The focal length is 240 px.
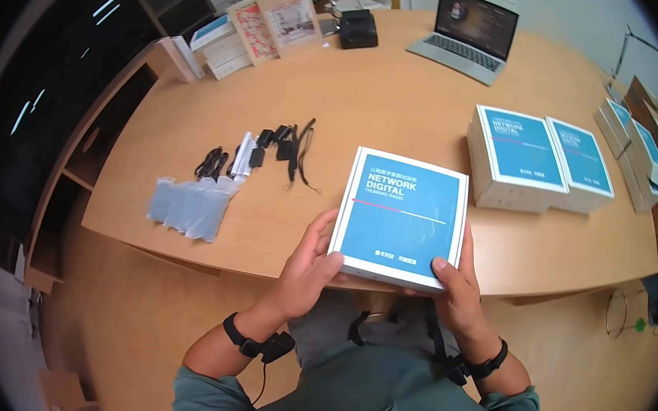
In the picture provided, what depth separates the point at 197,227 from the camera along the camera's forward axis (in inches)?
18.05

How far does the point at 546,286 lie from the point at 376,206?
0.448 m

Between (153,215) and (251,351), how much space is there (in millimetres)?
435

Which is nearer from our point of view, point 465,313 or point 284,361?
point 465,313

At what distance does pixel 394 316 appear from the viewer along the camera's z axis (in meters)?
0.921

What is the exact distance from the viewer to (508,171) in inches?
12.21

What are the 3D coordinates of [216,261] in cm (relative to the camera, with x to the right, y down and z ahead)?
(-24.4, 12.0, 47.3)

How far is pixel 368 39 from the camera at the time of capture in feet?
2.217

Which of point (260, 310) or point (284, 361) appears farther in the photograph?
point (284, 361)

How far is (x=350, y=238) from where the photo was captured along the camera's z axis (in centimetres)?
31.2

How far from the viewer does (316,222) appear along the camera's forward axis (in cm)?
32.9

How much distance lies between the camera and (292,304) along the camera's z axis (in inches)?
11.35

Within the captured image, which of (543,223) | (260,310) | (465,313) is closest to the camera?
(465,313)

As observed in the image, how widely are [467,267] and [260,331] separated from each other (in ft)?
0.987

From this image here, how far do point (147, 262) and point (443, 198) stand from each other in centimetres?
187.9

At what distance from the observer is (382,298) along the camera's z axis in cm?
105.0

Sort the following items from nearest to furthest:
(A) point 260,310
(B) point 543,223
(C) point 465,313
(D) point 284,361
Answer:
(C) point 465,313
(A) point 260,310
(B) point 543,223
(D) point 284,361

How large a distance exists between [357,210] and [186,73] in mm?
1115

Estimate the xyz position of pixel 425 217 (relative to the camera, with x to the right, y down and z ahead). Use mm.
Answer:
(130, 15, 308)

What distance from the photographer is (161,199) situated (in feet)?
1.664

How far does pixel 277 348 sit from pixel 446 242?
0.300m

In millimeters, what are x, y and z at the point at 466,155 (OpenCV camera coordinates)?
(296, -111, 455)
